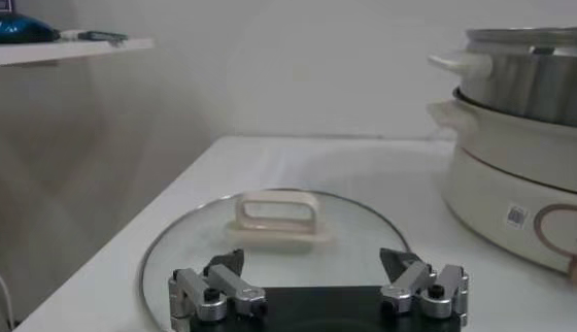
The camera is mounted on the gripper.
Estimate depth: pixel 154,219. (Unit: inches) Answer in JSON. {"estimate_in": 18}
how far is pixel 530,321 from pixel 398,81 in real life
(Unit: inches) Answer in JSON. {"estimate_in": 20}
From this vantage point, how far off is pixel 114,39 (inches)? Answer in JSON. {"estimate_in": 21}
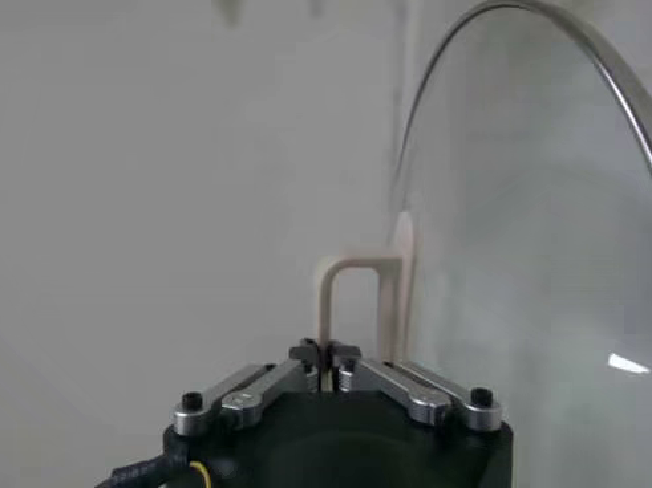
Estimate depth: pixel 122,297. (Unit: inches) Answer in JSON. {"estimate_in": 24}
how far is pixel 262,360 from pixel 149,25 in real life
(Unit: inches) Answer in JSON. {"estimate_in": 19}
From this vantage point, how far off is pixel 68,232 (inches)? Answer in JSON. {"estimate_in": 23}
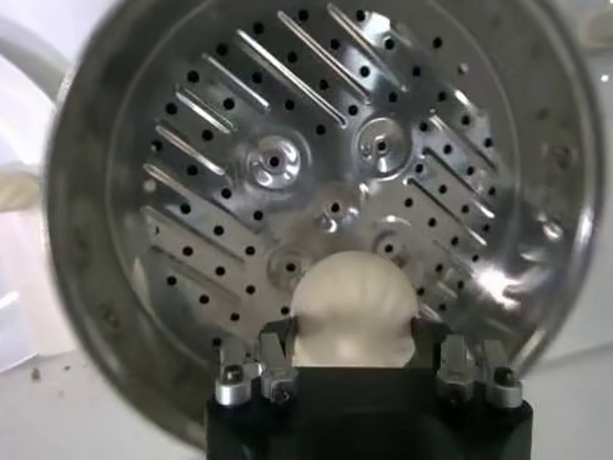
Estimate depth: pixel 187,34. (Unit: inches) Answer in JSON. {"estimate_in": 9}
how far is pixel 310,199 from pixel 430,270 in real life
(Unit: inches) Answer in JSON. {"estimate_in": 4}
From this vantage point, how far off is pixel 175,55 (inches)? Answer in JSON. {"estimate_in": 9}
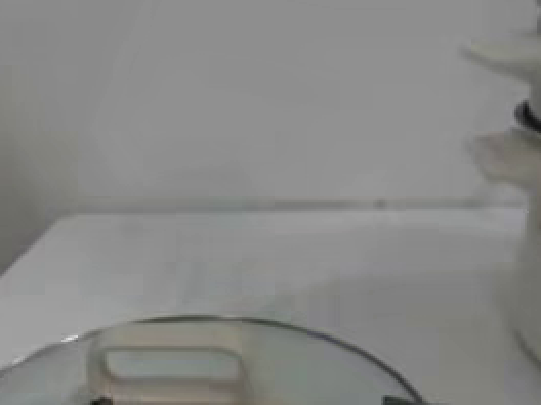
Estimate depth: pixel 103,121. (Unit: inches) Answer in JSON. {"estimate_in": 29}
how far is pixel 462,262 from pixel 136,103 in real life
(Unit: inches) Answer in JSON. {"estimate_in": 15}
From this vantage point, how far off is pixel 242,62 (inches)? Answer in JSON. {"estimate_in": 28}
